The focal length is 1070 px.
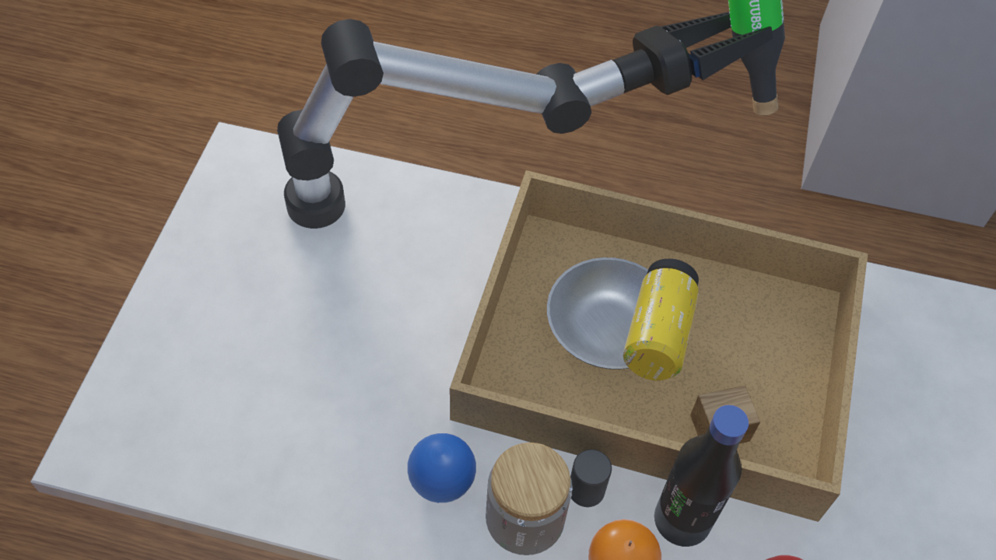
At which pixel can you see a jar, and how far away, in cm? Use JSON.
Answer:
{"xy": [662, 320], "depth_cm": 110.8}

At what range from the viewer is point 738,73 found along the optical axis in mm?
2604

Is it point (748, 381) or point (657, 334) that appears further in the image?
point (748, 381)

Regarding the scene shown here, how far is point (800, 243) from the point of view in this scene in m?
1.214

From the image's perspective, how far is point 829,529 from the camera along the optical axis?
1.107 metres

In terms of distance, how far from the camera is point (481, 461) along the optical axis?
1.136m

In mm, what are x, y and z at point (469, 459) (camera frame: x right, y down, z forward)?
(-29, 180, 1076)

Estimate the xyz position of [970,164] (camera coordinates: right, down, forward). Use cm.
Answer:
(98.0, -24.0, 222.3)

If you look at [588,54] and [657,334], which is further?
[588,54]

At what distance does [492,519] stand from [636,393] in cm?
23.6

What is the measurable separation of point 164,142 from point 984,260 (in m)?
1.831

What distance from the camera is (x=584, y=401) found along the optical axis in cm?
117.5

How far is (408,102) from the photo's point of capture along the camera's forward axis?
2.517 m

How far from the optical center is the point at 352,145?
244.0 centimetres

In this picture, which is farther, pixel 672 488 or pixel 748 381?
pixel 748 381

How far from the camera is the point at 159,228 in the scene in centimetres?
229.5

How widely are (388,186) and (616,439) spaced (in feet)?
1.482

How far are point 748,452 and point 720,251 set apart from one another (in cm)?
24.8
